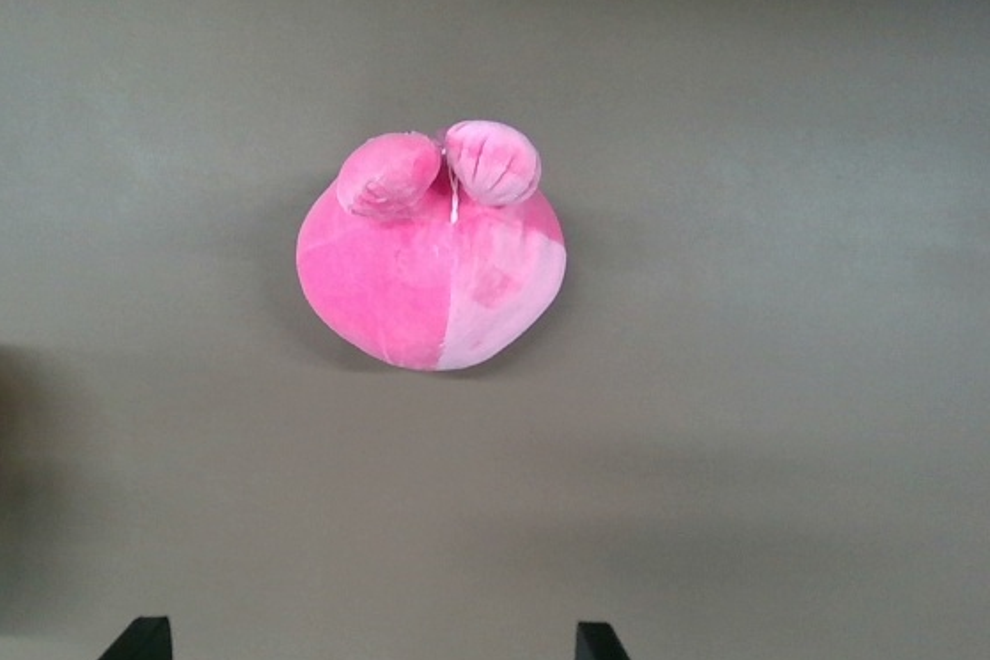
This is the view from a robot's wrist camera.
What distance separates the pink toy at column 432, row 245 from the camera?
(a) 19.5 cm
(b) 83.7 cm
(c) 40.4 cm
(c) 40.4 cm
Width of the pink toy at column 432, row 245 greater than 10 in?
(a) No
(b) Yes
(a) No
